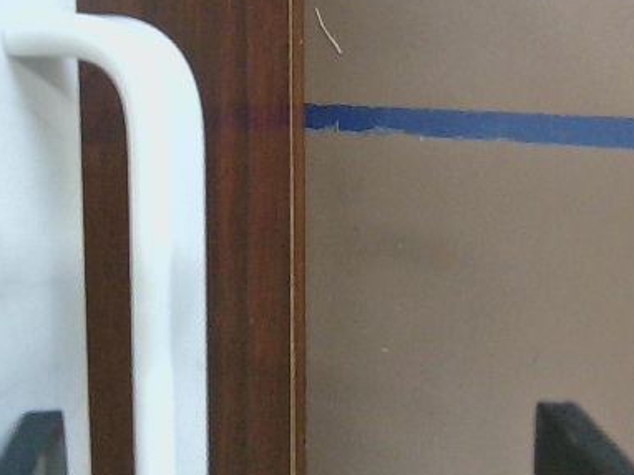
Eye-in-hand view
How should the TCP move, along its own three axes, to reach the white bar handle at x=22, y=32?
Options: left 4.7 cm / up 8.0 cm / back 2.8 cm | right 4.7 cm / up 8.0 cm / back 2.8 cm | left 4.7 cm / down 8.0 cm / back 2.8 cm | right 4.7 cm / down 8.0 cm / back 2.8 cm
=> left 4.7 cm / up 8.0 cm / back 2.8 cm
